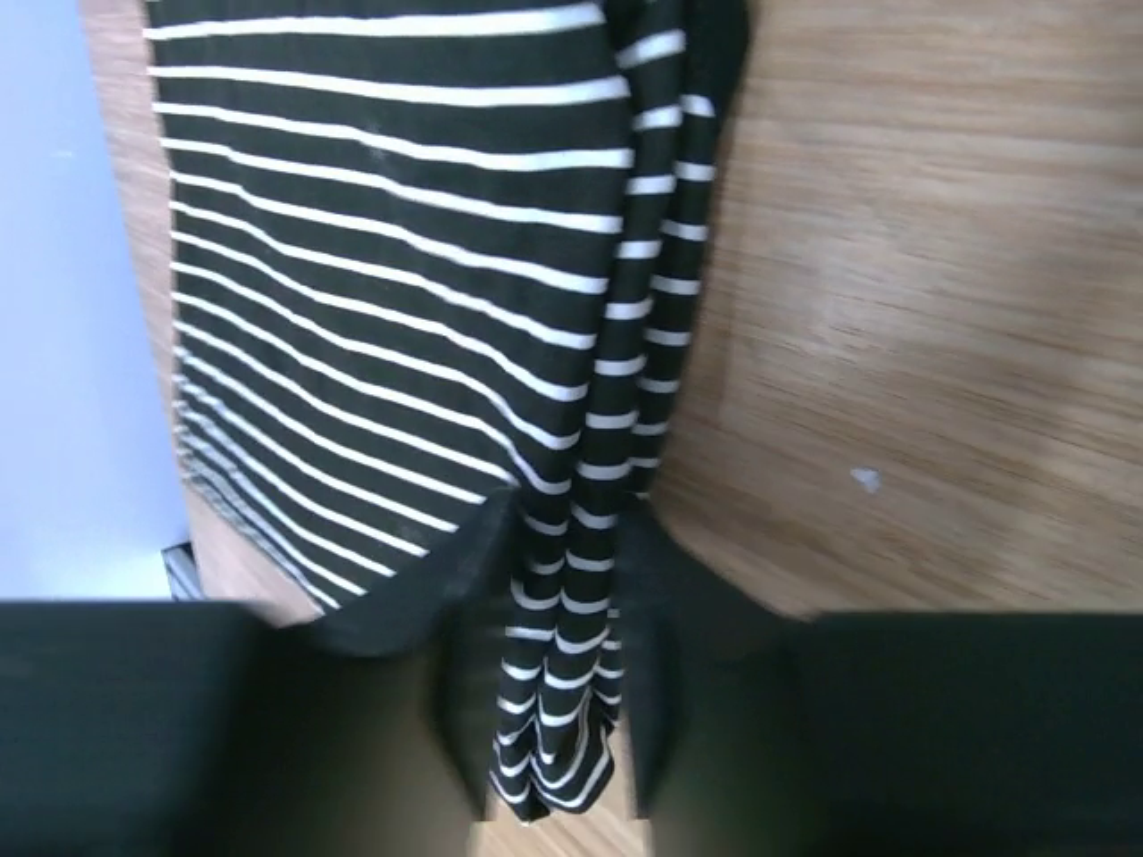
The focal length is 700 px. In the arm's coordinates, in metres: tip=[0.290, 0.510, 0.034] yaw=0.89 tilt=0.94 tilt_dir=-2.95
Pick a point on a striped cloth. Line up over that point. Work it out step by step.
Striped cloth: at (438, 200)
Going straight down, the gripper lands at: (604, 494)
Gap right in the image ~ -0.023 m
Gap up in the image ~ 0.064 m
Image right, in the arm's axes = (cos(yaw), sin(yaw)) = (cos(0.89), sin(0.89)) = (0.629, 0.777)
Image up, in the arm's axes = (-sin(yaw), cos(yaw)) = (-0.777, 0.629)
Move = gap right * image right + gap up * image up = -0.023 * (0.629, 0.777) + 0.064 * (-0.777, 0.629) = (-0.064, 0.022) m
Goal = tip + move = (0.290, 0.510) + (-0.064, 0.022) = (0.226, 0.532) m
Distance to move = sqrt((-0.064)**2 + 0.022**2) = 0.068 m
Lined up before moving (within 0.02 m)? 0.068 >= 0.02, so no
